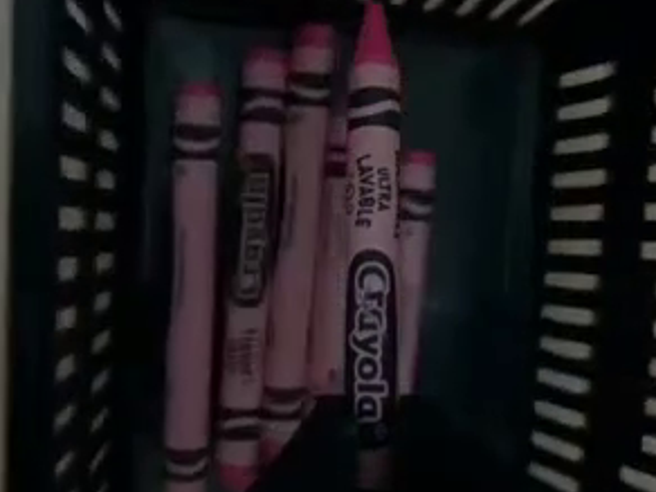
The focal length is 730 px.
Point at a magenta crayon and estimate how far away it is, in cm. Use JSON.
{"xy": [263, 73], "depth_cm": 13.3}
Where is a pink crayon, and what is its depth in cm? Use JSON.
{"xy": [198, 102], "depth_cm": 13.1}
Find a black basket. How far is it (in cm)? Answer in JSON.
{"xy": [598, 16], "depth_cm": 13.5}
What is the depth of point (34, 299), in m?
0.090
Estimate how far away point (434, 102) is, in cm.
14.8
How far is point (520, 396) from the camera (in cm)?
15.9
